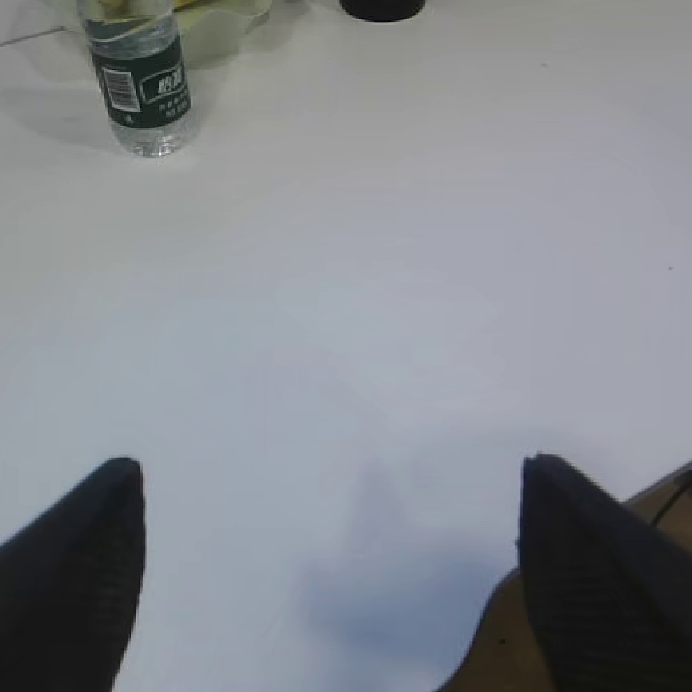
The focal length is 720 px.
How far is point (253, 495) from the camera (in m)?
0.360
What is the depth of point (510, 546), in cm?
34.3
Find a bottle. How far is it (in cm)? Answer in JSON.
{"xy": [132, 28], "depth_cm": 45.3}
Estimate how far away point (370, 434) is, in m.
0.381
